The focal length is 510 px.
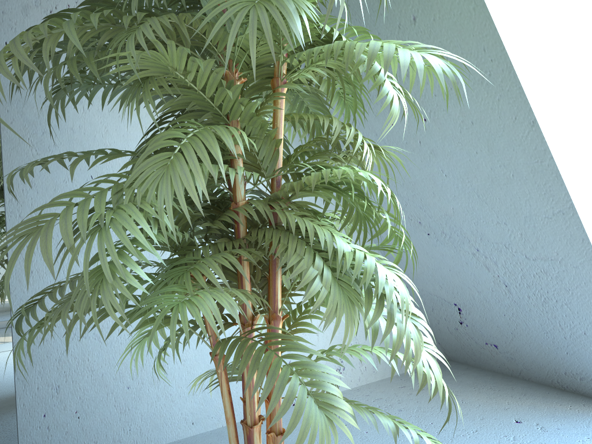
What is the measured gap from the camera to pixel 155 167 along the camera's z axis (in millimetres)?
801

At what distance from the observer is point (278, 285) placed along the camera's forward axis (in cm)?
108

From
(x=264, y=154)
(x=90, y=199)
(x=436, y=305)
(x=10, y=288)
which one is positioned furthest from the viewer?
(x=436, y=305)

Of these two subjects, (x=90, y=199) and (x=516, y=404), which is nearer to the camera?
(x=90, y=199)

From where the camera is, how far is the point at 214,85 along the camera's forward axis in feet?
3.05

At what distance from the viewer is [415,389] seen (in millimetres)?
2562

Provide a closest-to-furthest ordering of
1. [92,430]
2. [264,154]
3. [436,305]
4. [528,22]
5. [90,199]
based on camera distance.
1. [90,199]
2. [264,154]
3. [528,22]
4. [92,430]
5. [436,305]

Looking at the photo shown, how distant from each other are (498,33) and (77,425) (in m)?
1.95

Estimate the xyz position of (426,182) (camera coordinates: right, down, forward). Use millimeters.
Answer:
(543, -164, 2125)

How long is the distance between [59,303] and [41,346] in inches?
40.8

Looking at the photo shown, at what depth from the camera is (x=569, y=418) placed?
213 cm

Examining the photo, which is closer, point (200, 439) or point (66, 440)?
point (66, 440)

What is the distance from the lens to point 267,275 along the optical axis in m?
1.13

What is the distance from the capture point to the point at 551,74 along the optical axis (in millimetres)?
1644

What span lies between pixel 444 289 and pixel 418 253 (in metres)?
0.24

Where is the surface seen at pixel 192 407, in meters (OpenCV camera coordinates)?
(-0.43, 0.78, 2.14)

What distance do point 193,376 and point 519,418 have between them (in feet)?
4.54

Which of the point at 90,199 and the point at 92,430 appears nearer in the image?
the point at 90,199

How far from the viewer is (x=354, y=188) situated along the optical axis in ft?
3.56

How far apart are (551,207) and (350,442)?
1.16 m

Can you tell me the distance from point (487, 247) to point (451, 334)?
84 cm

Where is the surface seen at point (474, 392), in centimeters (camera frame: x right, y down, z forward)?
(86, 83, 248)

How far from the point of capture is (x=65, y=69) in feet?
6.17
